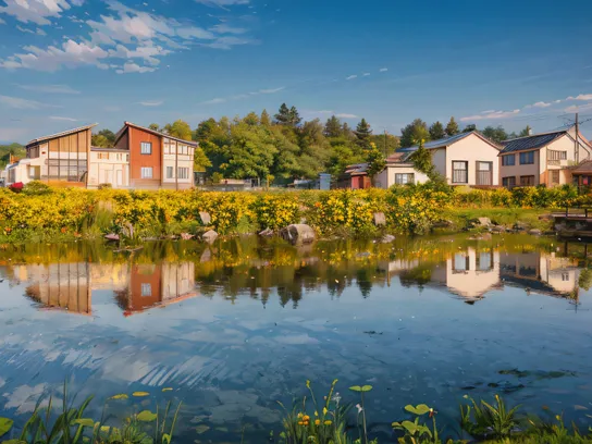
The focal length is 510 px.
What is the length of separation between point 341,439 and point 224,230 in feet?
74.0

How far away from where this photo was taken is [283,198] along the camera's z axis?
28371 millimetres

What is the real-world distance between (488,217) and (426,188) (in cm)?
442

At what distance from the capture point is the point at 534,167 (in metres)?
60.5

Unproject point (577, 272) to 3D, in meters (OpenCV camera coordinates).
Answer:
(8.78, 1.58, 16.45)

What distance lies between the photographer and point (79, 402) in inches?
240

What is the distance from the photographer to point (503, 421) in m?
5.70

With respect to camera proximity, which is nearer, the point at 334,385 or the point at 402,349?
the point at 334,385

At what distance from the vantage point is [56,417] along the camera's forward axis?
5724 millimetres

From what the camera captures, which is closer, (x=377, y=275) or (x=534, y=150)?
(x=377, y=275)

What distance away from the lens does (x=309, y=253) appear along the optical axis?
68.2ft

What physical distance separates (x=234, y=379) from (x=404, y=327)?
3926 mm

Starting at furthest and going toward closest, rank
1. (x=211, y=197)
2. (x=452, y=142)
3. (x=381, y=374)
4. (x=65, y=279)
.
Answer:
1. (x=452, y=142)
2. (x=211, y=197)
3. (x=65, y=279)
4. (x=381, y=374)

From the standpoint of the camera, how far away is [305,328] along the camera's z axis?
9.44m

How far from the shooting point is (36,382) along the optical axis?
6641 millimetres

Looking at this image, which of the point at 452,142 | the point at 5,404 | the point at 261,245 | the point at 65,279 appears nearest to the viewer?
the point at 5,404

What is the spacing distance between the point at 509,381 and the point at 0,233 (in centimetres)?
2191

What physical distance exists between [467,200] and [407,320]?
105 ft

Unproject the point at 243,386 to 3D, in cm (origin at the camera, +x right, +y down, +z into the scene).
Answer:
(-69, 216, 670)

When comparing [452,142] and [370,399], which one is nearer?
[370,399]

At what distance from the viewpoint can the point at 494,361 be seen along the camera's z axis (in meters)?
7.84

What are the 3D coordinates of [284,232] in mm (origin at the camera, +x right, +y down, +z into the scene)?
(-592, 527, 26124)

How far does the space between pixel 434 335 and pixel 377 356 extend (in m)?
1.62
